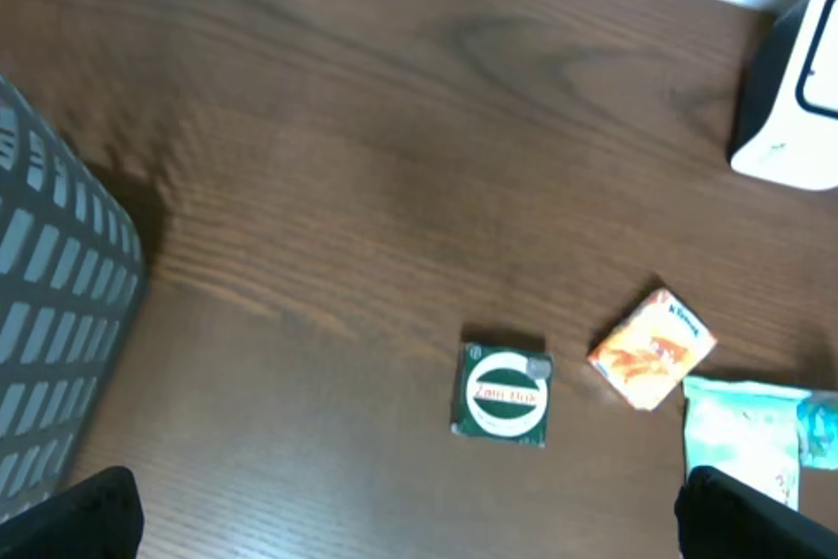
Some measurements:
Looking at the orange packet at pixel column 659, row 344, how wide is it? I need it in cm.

Around 7.5 centimeters across.

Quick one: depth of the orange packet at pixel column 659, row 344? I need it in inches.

That's 15.3 inches.

